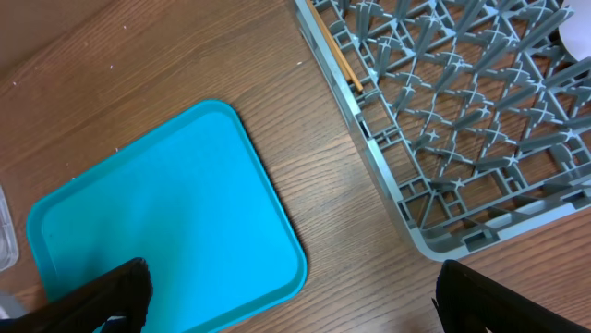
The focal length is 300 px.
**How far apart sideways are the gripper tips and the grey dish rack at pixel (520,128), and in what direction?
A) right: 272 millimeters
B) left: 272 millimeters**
A

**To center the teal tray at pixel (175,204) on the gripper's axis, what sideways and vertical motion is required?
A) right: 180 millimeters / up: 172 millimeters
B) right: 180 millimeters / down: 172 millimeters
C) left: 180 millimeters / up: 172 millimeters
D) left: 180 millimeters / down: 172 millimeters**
D

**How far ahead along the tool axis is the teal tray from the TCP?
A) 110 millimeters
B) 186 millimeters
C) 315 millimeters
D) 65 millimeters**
C

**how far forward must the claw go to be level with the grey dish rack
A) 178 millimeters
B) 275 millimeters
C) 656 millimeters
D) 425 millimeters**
B

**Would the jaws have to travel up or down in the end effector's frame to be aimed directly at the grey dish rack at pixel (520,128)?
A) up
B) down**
B

